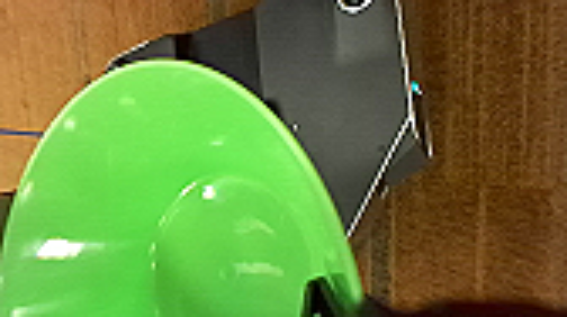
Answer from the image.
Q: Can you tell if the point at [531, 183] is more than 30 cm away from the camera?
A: yep
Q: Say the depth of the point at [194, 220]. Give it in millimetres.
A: about 179 mm
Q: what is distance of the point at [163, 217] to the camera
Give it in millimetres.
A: about 187 mm
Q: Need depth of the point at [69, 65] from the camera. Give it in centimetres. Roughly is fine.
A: about 117 cm
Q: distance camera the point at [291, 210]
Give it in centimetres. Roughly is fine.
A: about 15 cm
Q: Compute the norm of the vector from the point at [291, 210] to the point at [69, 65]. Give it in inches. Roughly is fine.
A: about 54 in
